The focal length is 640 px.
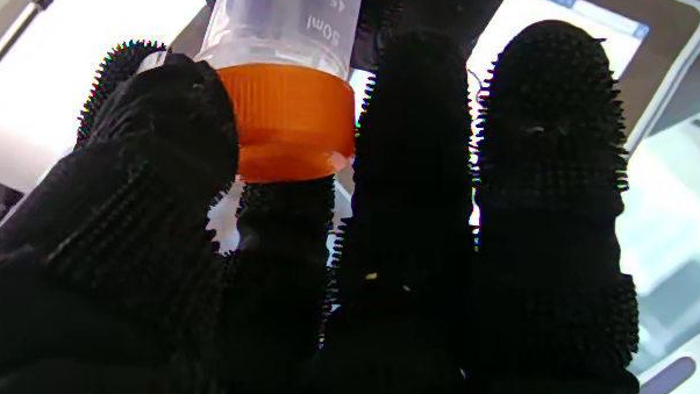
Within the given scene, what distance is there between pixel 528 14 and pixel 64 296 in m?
0.789

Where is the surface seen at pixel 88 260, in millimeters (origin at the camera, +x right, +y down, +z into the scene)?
(-30, 7, 69)

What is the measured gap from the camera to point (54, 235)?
0.229 ft

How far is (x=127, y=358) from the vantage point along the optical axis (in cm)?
6.6

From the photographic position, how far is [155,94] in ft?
0.288

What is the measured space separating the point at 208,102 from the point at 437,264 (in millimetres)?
55

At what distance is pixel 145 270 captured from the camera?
0.072 m

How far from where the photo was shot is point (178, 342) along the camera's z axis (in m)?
0.071

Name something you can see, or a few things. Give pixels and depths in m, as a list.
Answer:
- orange cap (291,119): 0.115 m

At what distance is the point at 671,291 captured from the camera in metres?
0.606

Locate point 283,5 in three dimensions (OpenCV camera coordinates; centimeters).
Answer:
(-1.3, -3.6, 11.8)

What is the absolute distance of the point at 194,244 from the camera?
8.0 cm

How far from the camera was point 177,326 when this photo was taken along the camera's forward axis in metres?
0.072
